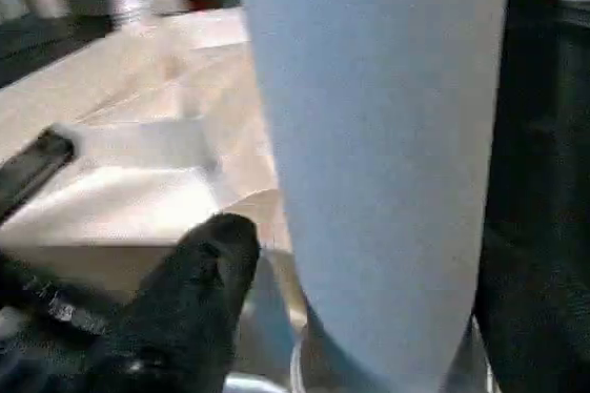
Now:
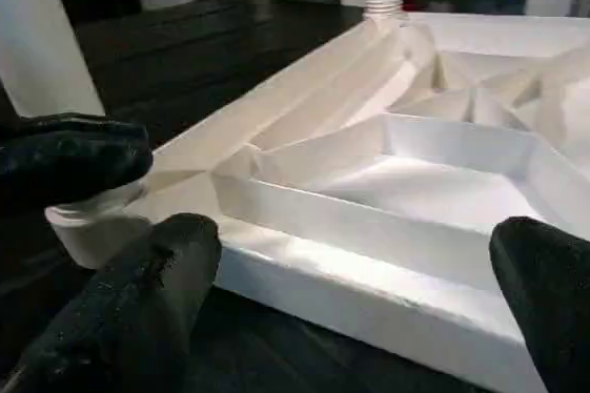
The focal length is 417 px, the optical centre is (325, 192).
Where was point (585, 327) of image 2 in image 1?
on the gripper
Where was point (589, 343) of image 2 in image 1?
on the gripper
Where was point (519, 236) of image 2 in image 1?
on the gripper
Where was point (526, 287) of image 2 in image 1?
on the gripper
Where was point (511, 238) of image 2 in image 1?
on the gripper
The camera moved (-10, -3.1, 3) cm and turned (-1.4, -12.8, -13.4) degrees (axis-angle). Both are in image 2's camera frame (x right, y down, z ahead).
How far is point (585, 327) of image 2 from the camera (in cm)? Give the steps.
In image 1: it moves with the camera, so can't triangulate
Depth by eye: about 7.2 cm
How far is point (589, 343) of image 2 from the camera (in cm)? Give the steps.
In image 1: it moves with the camera, so can't triangulate
Depth by eye: about 7.1 cm
